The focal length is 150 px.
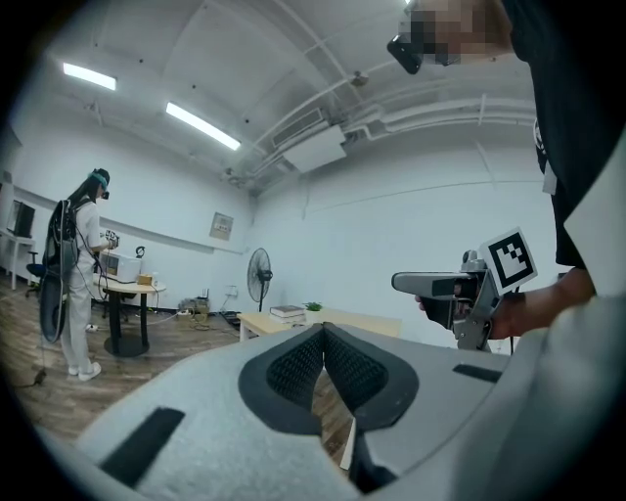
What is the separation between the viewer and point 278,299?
235.1 centimetres

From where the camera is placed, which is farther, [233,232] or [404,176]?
[233,232]

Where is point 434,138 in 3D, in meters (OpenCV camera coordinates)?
(1.543, -1.464, 1.325)

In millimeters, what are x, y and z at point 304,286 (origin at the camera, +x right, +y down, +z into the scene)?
(-160, 508, 2086)

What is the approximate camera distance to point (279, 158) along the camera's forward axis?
7.670 ft

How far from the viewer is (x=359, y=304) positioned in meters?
1.573

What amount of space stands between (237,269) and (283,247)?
1.501 metres

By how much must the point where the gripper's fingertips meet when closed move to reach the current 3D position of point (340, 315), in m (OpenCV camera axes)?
(0.228, 0.556, 1.207)

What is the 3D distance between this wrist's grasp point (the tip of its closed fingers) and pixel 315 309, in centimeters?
97.7

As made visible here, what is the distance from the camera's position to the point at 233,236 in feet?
10.139

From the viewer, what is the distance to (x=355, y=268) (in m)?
1.696

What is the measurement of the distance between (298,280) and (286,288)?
298 mm

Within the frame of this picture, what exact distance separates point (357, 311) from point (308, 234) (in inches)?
50.93

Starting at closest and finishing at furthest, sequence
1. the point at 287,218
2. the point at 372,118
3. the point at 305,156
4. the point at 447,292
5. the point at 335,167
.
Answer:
the point at 447,292
the point at 372,118
the point at 305,156
the point at 335,167
the point at 287,218

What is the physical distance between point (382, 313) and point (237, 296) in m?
3.110

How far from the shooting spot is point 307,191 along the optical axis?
247.2cm

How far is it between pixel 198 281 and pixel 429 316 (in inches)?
136.84

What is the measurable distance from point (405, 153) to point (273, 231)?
2523 millimetres

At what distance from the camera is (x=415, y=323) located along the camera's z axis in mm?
1194

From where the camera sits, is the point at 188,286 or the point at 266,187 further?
the point at 266,187

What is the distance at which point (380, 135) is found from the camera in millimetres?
1416

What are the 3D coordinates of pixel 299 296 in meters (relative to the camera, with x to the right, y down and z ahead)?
(-0.234, 0.660, 2.102)

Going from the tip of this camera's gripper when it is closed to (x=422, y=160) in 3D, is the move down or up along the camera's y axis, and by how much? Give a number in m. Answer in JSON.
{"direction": "up", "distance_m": 1.157}

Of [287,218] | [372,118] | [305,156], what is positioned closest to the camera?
[372,118]

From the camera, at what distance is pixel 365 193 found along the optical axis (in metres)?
1.813

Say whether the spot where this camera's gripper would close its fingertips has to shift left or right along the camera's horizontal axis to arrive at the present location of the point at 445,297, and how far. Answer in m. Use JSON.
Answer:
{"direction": "right", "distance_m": 0.155}

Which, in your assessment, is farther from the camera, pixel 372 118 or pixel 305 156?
pixel 305 156
